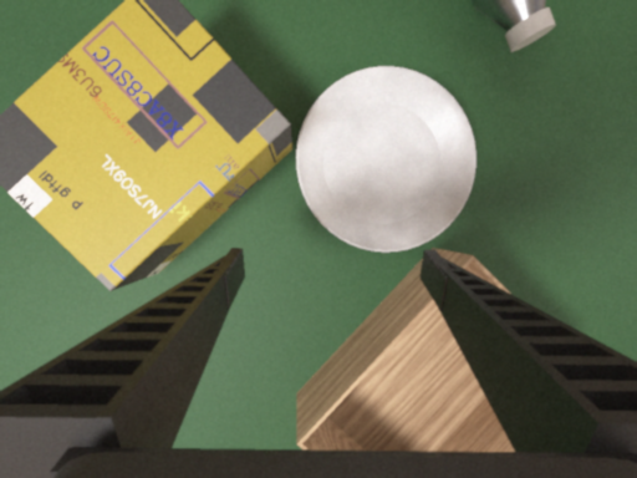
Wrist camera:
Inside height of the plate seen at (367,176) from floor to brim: 1.5 cm
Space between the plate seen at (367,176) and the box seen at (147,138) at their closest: 0.4 cm
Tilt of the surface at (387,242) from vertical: 54°
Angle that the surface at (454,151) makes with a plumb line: 57°
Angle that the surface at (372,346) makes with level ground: 90°
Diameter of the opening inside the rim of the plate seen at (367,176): 14.4 cm
